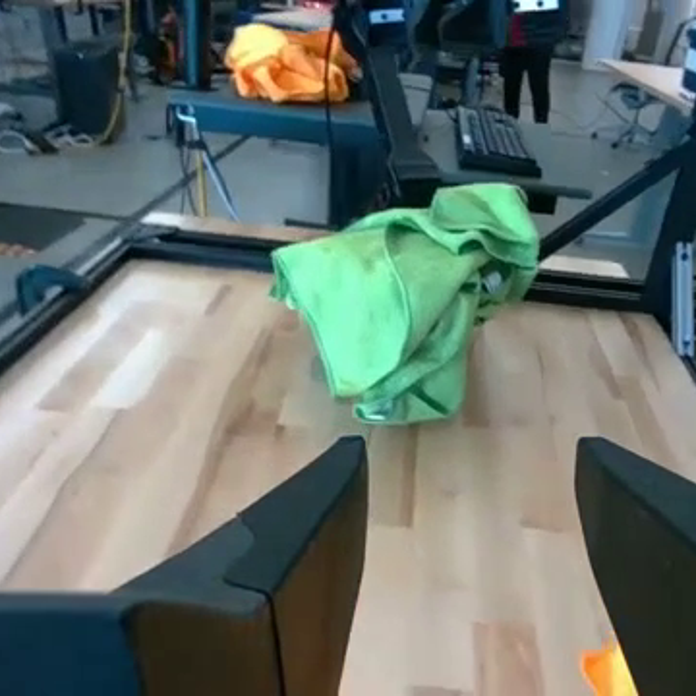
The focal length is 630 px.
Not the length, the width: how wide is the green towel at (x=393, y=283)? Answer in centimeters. 23.1
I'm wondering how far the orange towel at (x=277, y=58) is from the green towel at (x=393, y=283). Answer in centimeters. 75.5
